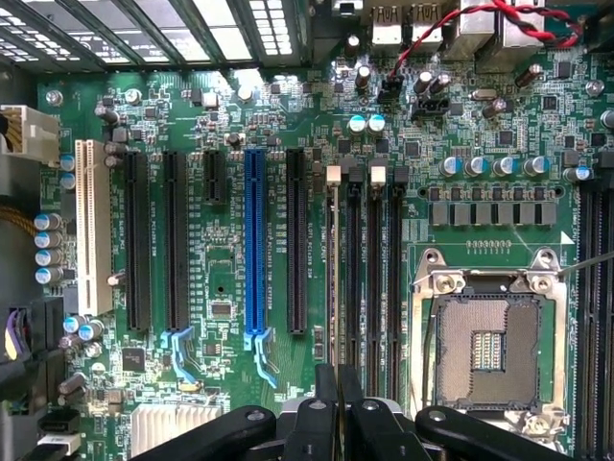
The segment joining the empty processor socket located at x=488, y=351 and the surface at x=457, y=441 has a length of 4.5in.
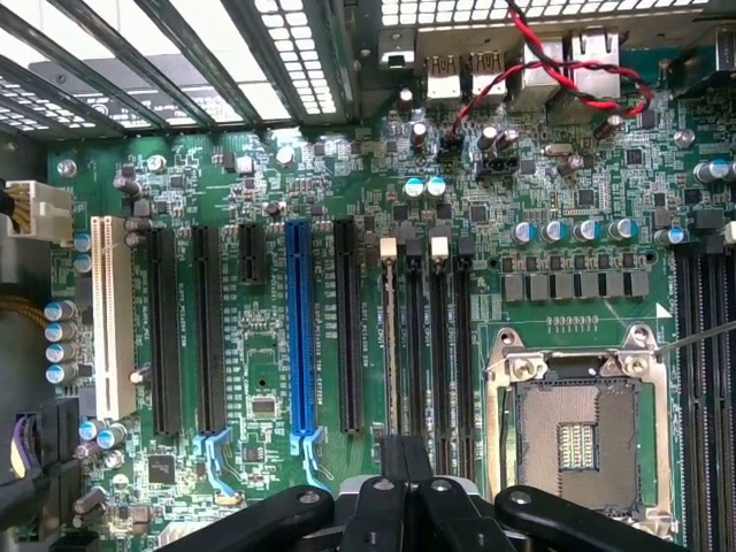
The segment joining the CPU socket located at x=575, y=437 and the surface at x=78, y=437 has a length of 8.6in.
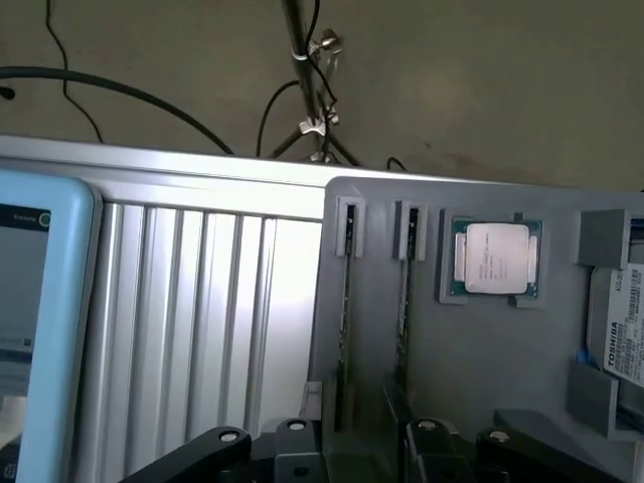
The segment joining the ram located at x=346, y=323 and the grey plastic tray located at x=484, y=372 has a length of 3.7in.
